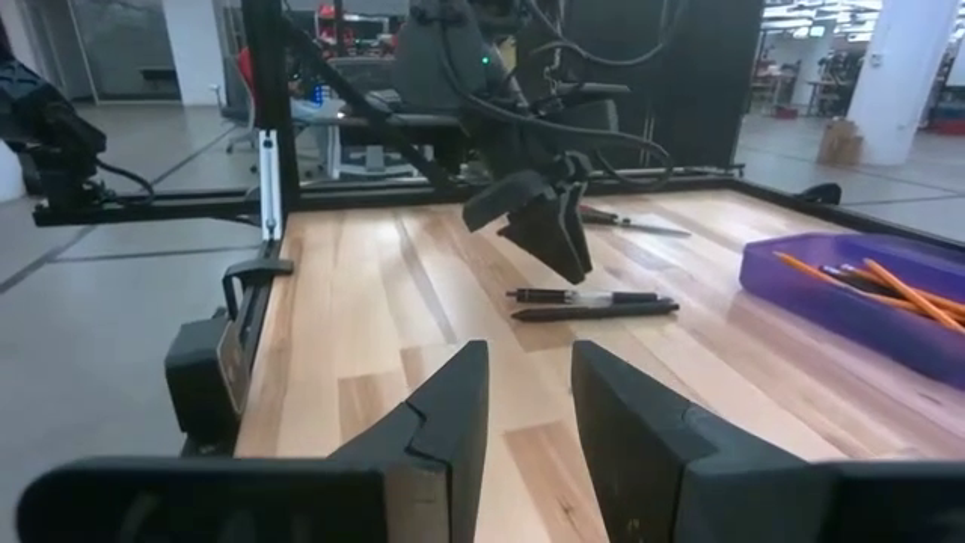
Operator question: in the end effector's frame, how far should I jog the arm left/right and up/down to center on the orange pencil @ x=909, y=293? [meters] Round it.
0.34 m right and 0.10 m down

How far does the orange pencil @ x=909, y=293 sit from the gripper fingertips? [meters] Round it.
0.45 m

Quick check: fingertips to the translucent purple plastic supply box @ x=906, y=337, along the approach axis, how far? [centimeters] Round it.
21 cm

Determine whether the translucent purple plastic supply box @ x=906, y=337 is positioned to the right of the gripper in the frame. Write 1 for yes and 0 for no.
1

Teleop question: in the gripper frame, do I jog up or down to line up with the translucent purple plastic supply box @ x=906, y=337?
down

